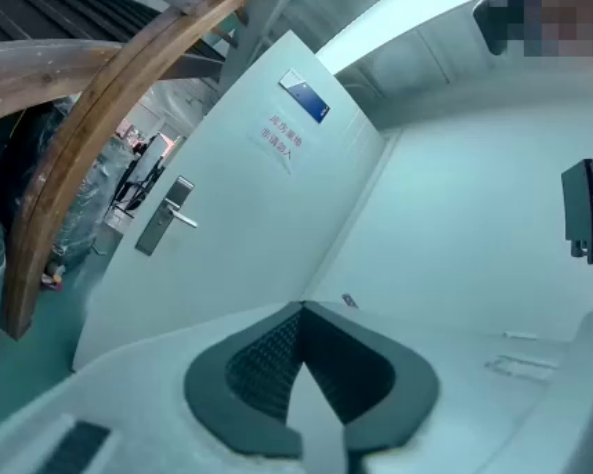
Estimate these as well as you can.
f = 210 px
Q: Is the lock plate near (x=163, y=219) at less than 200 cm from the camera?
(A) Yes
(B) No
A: A
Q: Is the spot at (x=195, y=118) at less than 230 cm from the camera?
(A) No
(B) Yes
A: A
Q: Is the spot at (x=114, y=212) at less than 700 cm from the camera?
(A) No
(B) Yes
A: B
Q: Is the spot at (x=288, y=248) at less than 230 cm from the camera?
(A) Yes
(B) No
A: A
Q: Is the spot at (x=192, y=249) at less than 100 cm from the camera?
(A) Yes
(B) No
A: A
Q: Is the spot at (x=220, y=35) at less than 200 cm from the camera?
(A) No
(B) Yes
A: B
